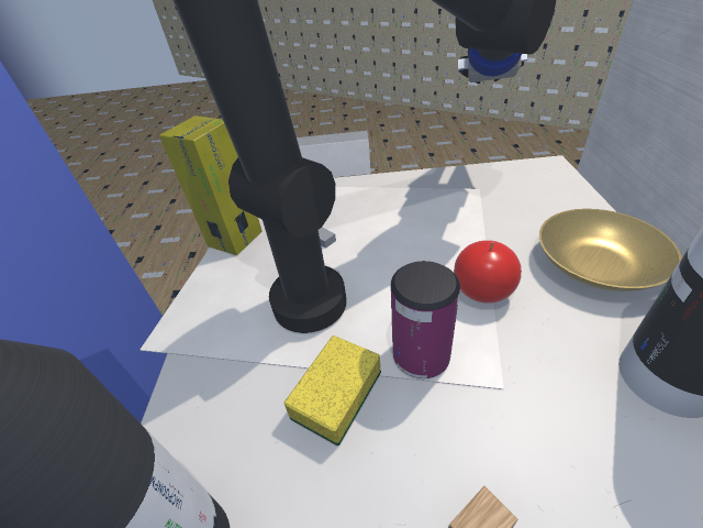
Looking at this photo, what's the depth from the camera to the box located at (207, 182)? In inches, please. 21.0 inches
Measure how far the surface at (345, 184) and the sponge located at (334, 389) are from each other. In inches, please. 18.3 inches
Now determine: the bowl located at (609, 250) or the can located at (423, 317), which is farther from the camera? the bowl
